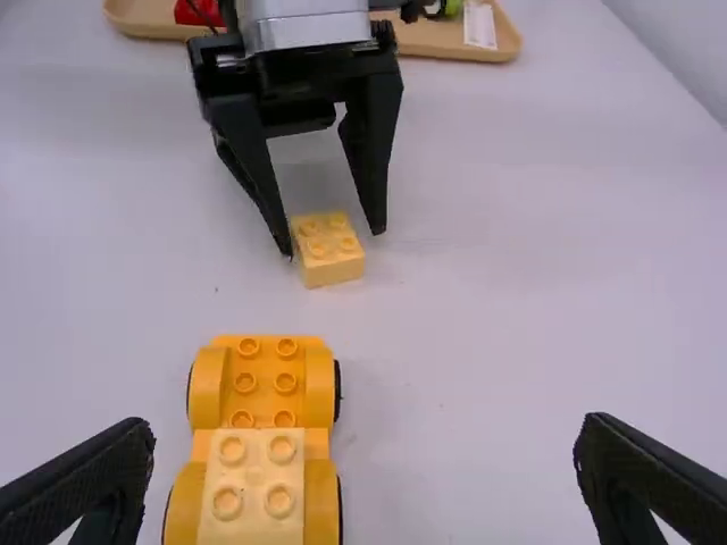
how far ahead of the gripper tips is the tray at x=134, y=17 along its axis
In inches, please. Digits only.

14.7

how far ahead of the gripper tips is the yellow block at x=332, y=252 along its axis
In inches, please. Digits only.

5.7

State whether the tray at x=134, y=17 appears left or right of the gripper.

left

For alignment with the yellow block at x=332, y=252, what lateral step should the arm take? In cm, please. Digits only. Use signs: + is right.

-1.8

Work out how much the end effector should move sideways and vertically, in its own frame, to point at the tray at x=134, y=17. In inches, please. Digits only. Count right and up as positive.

[-8.0, 4.3]

